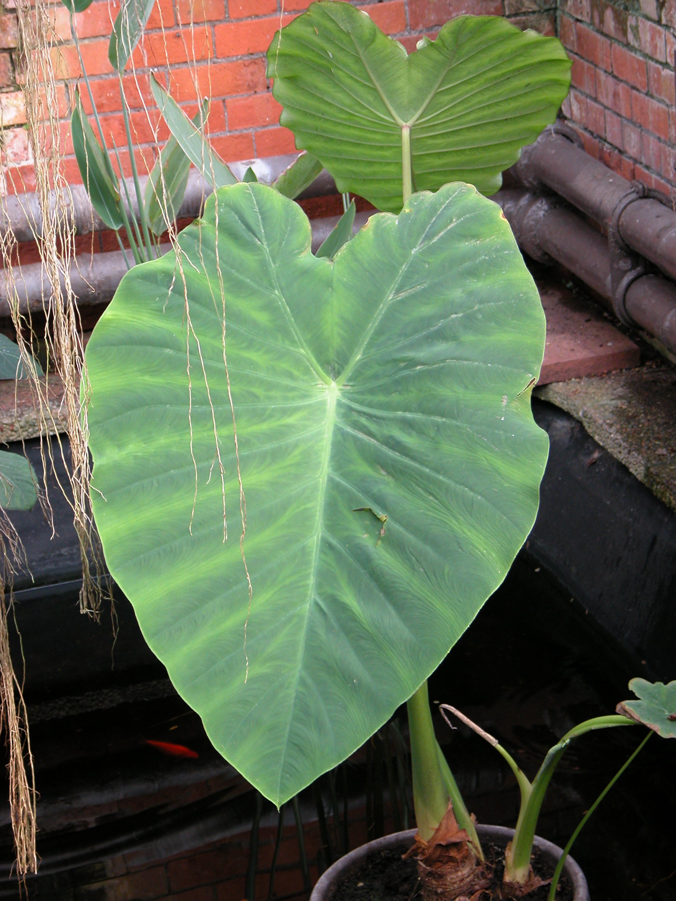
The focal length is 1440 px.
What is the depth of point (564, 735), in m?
2.162
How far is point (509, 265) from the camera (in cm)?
158.3
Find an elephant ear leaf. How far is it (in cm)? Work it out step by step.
Position in the image: (315, 461)
Edge pixels: (252, 781), (374, 218)
Size in the image = √((374 - 252)² + (781 - 218)²) = 576 px
Physical size ≈ 62.3 cm
Distance from the camera = focal length × physical size / size in the image = 1440 × 62.3 / 576 = 155.8 cm
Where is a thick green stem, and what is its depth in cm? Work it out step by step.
Position in the image: (433, 775)
Edge pixels: (413, 695), (481, 859)
Size in the image = √((481 - 413)² + (859 - 695)²) = 178 px
Physical size ≈ 21.2 cm
Distance from the camera = focal length × physical size / size in the image = 1440 × 21.2 / 178 = 171.5 cm
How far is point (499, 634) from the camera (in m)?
2.478
